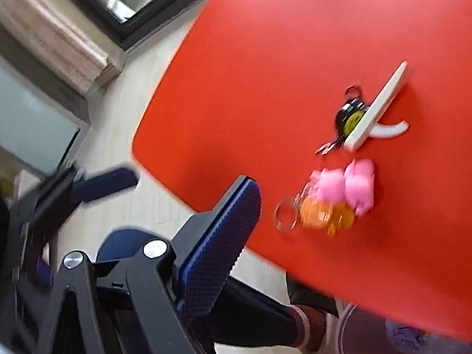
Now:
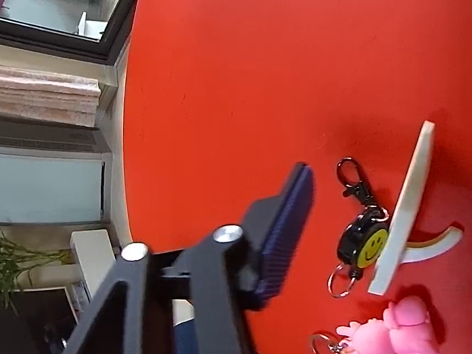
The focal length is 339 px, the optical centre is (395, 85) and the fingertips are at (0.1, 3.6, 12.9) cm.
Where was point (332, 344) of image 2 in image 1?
[302, 190]
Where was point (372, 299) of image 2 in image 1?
[342, 155]
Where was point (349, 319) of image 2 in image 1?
[323, 166]
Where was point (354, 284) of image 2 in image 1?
[334, 146]
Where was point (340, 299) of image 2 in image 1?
[321, 155]
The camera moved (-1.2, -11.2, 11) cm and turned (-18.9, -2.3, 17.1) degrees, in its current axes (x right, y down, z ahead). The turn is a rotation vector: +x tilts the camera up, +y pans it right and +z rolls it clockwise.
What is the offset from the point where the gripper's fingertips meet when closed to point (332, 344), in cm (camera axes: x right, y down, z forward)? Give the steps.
Same point in image 1: (302, 190)
Lens distortion: too large to triangulate
Depth by eye ~ 13.6 cm
Right of the camera ~ -3.3 cm
Down from the camera ~ 13.5 cm
Offset = (right, down, depth) - fingertips = (-3.3, 13.5, 13.6) - (0.1, 3.6, 12.9) = (-3.4, 9.9, 0.7) cm
Is that point where the fingertips would close? no
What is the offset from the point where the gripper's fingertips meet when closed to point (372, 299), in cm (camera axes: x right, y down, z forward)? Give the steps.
Same point in image 1: (342, 155)
Lens distortion: too large to triangulate
Depth by eye ~ 13.7 cm
Right of the camera ~ -1.1 cm
Down from the camera ~ 10.2 cm
Offset = (right, down, depth) - fingertips = (-1.1, 10.2, 13.7) - (0.1, 3.6, 12.9) = (-1.2, 6.6, 0.8) cm
Is that point where the fingertips would close? no
